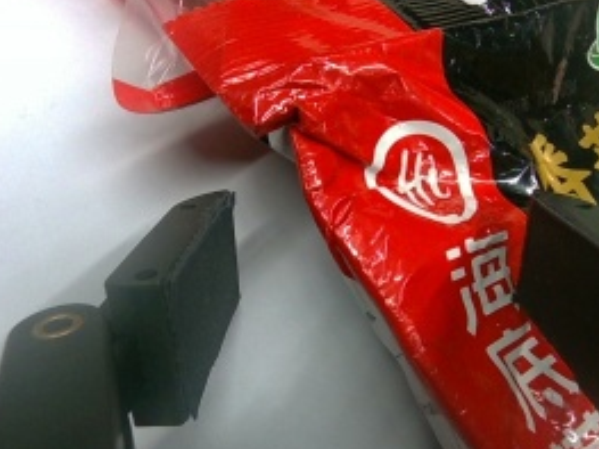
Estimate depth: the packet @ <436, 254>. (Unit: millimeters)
93 mm
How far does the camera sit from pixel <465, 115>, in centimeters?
10.7 cm
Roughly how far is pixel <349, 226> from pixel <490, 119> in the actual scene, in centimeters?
4.8 cm
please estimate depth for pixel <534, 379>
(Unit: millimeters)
89 mm
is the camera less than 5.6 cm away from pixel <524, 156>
no
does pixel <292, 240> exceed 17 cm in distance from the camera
no
